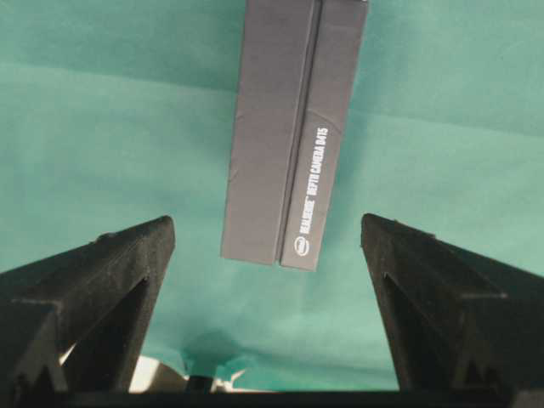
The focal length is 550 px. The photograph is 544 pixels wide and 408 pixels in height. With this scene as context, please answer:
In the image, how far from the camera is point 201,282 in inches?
16.49

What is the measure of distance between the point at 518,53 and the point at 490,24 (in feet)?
0.08

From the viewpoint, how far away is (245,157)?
0.28 m

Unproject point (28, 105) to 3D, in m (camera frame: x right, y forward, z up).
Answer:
(-0.163, 0.374, 0.072)

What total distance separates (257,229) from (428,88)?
0.14m

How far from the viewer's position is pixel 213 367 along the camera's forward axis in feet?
1.47

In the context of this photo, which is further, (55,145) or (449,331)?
(55,145)

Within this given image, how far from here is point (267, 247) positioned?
0.971 ft

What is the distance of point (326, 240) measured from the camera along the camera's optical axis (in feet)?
1.28

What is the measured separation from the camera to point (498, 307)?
0.294 feet

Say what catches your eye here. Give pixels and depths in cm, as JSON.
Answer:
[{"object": "dark box", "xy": [293, 127], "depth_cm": 26.8}, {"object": "green cloth", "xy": [103, 127], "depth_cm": 37.5}]

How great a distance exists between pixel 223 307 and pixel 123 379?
0.30 m

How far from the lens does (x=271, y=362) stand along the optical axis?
0.44 meters

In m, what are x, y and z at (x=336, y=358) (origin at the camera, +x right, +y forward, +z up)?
(0.053, 0.433, -0.115)

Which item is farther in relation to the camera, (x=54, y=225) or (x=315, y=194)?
(x=54, y=225)

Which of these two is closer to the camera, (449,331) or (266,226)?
(449,331)

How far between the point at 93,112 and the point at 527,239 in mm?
306

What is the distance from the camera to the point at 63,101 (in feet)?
1.21
